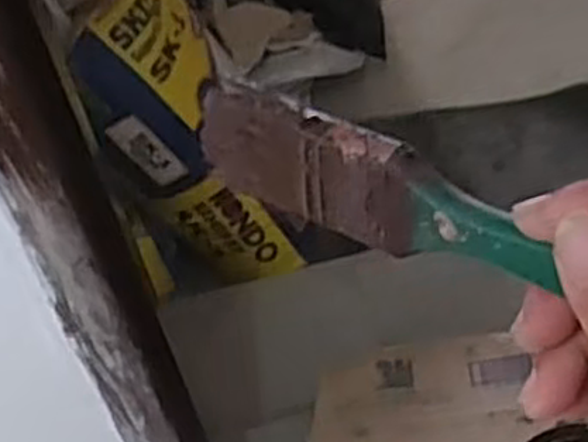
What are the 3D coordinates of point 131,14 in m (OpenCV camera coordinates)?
(-0.180, -0.233, 1.177)

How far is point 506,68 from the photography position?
1901 millimetres

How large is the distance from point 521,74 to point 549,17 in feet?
0.396

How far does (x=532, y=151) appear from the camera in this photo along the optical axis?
1.528m

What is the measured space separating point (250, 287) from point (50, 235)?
77.8 cm

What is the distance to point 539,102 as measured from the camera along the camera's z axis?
5.315ft

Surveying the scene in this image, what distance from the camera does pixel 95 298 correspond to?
0.514m

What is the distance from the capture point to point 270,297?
1.255m

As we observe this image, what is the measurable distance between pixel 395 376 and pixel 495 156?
0.712 m

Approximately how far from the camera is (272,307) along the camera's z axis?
4.101 feet

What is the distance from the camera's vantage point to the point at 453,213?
0.271 meters

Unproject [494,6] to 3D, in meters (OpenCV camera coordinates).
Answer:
(0.406, -0.432, 1.961)

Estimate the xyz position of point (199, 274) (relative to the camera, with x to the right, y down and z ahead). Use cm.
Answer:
(-13.7, 8.1, 146.9)

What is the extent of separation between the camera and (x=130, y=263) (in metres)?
0.563

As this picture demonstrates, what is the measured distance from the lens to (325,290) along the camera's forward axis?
1.272 metres
